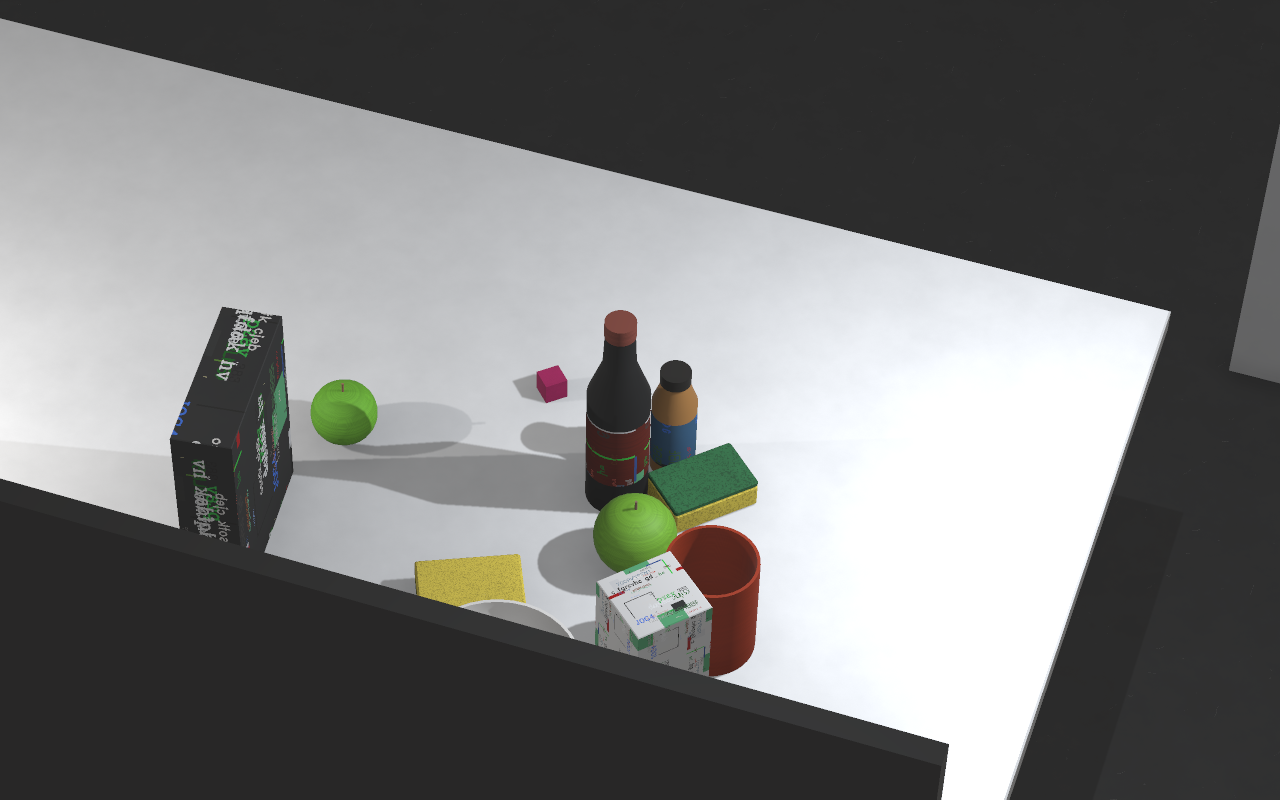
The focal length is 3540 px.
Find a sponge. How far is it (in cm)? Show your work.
Pixel: (704, 486)
Edge pixels: (662, 502), (749, 470)
Size in the image = √((749 − 662)² + (502 − 470)²) = 93 px
Actual size ≈ 9.2 cm
Depth = focal length × actual size / size in the image = 3540 × 9.2 / 93 = 350.2 cm
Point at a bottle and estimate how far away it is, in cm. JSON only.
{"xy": [673, 416], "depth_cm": 332.7}
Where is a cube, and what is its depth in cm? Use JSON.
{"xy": [552, 384], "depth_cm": 344.2}
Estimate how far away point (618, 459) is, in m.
3.301
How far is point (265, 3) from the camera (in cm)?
530.3
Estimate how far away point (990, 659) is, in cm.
324.7
